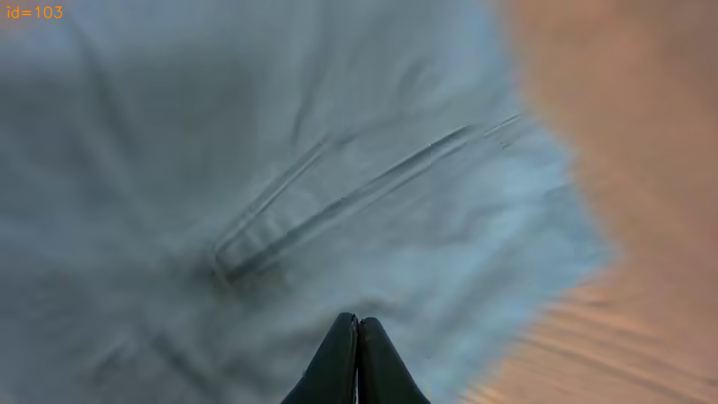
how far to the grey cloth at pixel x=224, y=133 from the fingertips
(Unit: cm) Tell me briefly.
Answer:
It's 16.3 cm.
